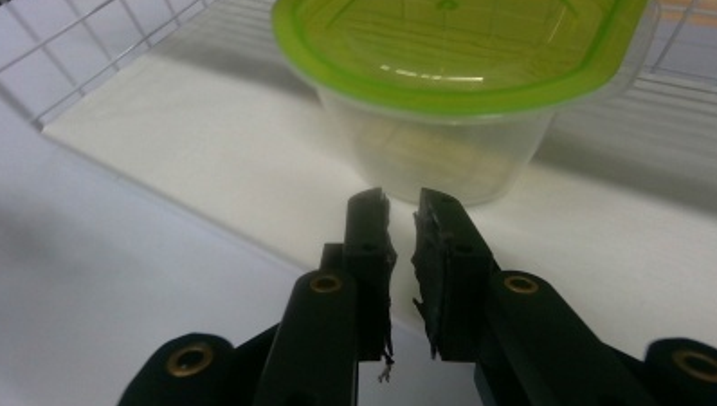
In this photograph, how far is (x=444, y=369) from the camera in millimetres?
128

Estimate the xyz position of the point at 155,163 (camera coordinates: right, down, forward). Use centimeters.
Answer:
(-9.3, -1.8, 18.0)

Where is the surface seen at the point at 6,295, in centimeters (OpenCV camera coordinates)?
(-14.7, 3.8, 16.3)

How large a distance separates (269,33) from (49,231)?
0.16 metres

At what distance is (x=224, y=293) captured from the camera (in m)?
0.15

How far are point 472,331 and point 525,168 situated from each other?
0.09 meters

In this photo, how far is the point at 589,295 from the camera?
0.403 ft

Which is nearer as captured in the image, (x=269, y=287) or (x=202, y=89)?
(x=269, y=287)

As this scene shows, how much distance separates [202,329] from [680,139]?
0.20 metres

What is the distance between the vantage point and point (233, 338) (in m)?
0.14

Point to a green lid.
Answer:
[449,82]

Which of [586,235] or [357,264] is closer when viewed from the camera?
[357,264]

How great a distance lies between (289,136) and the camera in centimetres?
18.1

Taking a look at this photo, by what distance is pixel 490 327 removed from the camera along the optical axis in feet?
0.24

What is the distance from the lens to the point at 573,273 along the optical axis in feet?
0.42

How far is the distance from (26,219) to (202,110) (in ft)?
0.32

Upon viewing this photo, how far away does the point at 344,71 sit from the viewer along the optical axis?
4.13 inches

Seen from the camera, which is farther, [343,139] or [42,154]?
[42,154]
